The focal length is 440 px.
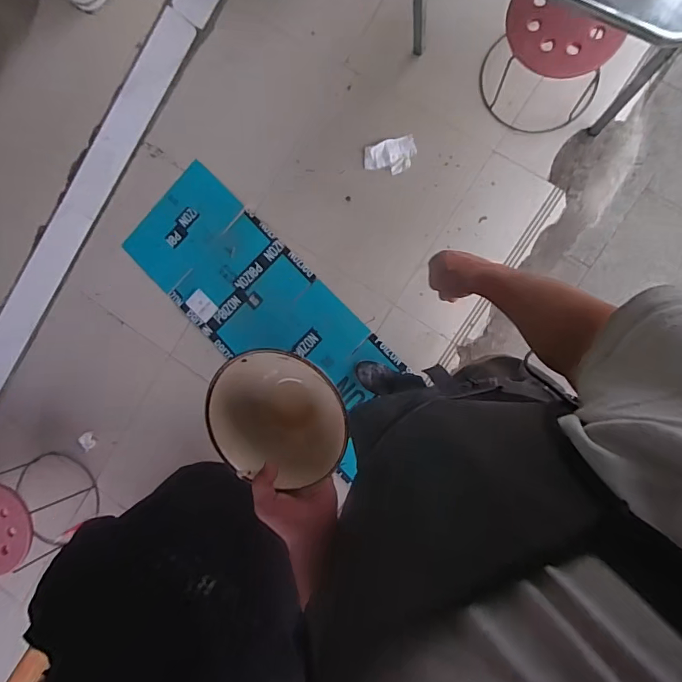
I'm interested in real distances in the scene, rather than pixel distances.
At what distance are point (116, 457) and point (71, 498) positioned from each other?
19.2 cm

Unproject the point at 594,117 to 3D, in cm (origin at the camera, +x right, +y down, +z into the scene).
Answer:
(79.1, -69.9, 136.7)

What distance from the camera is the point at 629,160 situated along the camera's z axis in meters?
1.394

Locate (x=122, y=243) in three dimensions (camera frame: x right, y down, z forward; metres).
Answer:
(-0.812, -0.362, 1.624)

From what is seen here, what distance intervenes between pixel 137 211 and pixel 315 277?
716 millimetres

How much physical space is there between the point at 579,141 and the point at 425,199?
0.498 m

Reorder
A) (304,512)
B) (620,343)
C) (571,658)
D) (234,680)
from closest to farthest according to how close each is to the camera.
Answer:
(571,658)
(620,343)
(304,512)
(234,680)

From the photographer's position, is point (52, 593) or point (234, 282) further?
point (234, 282)

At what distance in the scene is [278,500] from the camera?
511 millimetres

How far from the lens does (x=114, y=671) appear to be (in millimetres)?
713

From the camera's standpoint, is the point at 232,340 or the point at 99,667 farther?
the point at 232,340

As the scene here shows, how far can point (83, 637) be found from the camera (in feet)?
2.411

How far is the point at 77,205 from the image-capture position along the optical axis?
5.302 ft

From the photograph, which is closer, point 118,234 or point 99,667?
point 99,667

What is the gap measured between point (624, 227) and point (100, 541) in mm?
1652

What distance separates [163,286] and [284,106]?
77.2 centimetres

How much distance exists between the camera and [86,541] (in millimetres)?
823

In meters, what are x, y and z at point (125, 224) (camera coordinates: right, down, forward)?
(-0.799, -0.431, 1.625)

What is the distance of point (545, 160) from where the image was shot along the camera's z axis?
1.395 metres

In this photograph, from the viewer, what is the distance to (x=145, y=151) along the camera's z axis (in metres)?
1.605

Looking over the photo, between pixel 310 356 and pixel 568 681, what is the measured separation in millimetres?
1352

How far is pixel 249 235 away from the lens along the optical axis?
1.567 metres

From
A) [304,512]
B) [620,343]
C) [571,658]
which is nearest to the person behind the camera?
[571,658]
